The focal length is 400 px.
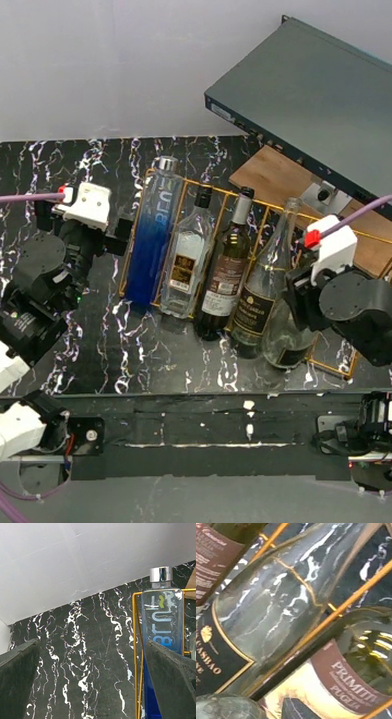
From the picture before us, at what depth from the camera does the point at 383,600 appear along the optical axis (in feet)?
1.684

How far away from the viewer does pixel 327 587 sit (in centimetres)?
31.6

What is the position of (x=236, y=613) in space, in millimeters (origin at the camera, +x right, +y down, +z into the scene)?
(-47, -6, 319)

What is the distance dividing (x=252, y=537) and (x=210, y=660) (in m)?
0.109

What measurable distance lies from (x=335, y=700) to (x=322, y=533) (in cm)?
12.5

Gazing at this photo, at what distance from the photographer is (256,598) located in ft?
1.032

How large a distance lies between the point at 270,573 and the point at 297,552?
2.6 cm

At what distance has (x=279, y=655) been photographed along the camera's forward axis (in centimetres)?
33.6

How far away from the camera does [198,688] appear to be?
13.62 inches

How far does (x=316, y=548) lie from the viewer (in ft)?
0.994

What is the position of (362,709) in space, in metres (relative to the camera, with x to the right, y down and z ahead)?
(0.052, 0.069, 0.314)

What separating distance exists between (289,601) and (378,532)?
274 millimetres

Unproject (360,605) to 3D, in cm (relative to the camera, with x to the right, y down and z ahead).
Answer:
(7.9, -1.8, 50.4)

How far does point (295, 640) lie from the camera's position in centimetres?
33.2

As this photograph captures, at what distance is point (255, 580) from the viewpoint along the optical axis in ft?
1.037

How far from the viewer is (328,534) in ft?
0.985

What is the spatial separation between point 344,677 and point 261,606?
83mm
